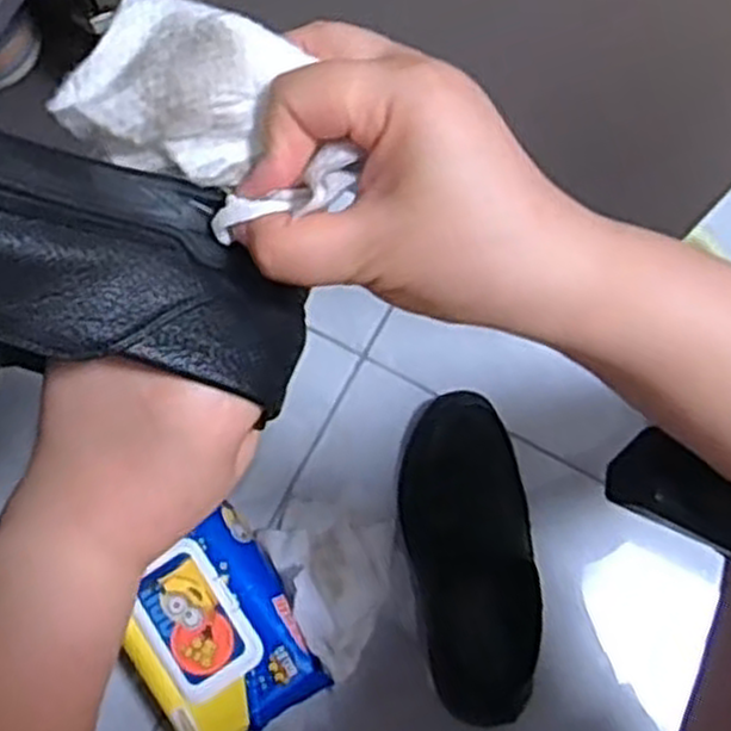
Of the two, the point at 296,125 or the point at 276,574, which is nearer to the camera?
the point at 296,125

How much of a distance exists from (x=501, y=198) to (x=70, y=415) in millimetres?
163

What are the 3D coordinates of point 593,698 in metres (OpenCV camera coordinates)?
(0.183, 0.269, 0.762)

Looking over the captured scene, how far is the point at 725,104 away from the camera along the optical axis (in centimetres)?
49.5

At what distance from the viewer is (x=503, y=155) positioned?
28.3 centimetres

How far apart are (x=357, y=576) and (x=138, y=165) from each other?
1.772ft

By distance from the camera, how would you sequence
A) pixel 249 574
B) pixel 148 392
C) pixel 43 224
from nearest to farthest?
pixel 43 224, pixel 148 392, pixel 249 574

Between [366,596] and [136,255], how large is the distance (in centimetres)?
54.3

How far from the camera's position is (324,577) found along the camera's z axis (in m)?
0.78

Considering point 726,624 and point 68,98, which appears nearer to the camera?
point 68,98

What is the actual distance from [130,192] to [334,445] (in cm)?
53.6

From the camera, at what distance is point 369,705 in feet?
2.49

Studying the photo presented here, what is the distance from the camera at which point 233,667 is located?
0.70m

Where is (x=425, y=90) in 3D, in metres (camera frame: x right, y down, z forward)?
(0.018, -0.082, 0.276)

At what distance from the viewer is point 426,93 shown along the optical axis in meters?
0.28

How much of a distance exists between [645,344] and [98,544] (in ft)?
0.63

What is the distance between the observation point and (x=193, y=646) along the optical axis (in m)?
0.70

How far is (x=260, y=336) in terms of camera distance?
1.055 ft

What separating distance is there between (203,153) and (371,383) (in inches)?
20.62

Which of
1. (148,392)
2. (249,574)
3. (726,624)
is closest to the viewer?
(148,392)

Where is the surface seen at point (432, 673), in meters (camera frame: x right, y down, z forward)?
(0.055, 0.256, 0.774)

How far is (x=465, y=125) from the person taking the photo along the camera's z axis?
0.909ft

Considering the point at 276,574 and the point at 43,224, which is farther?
the point at 276,574
